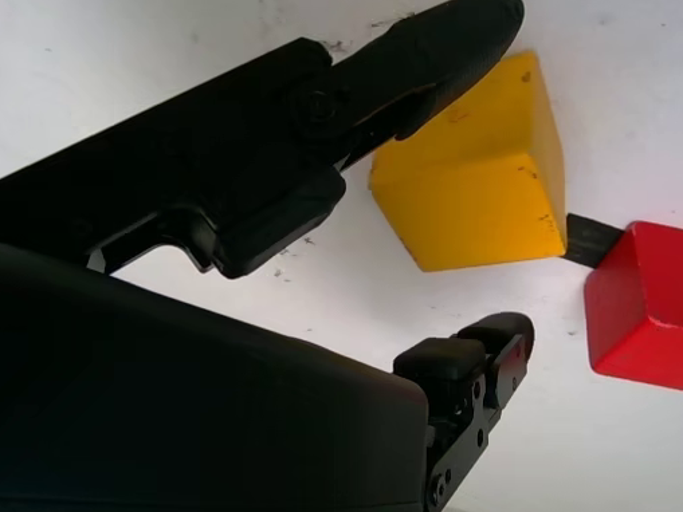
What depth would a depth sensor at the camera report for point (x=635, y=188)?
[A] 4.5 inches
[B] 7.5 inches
B
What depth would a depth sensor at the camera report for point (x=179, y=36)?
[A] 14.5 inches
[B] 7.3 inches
B
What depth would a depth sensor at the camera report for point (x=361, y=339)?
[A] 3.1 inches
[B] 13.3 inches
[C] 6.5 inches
B
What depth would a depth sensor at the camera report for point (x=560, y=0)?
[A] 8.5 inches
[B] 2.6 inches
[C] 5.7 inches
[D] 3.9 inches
C
